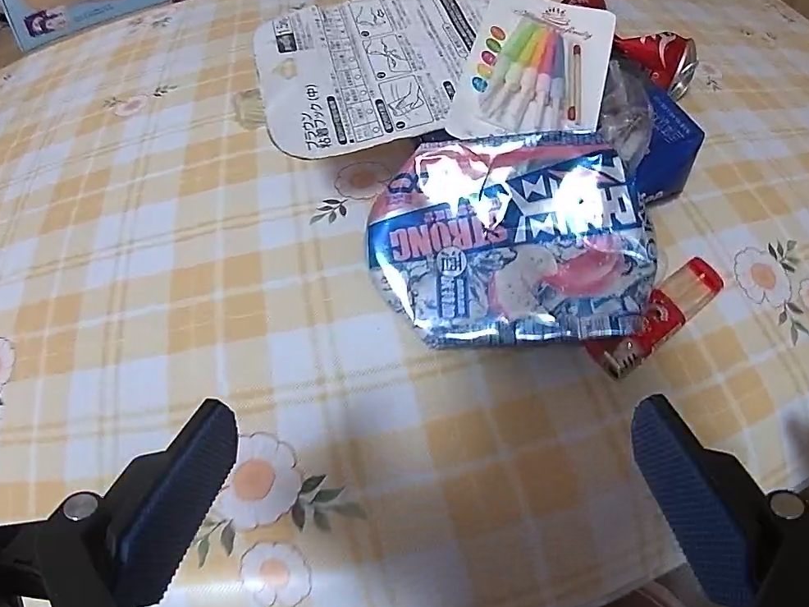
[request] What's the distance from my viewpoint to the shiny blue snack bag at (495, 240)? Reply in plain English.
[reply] The distance between the lens and the shiny blue snack bag at (495, 240) is 0.21 m.
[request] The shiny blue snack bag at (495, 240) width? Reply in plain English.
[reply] The width of the shiny blue snack bag at (495, 240) is 0.12 m.
